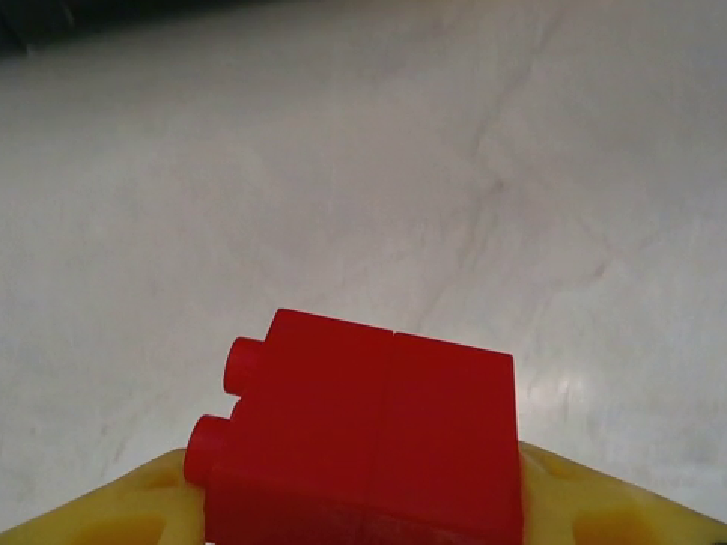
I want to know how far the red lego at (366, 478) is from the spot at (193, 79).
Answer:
0.17m
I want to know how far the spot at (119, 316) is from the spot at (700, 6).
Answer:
0.25m
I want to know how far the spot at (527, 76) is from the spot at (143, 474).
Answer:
0.19m
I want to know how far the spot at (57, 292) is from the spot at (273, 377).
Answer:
0.15m
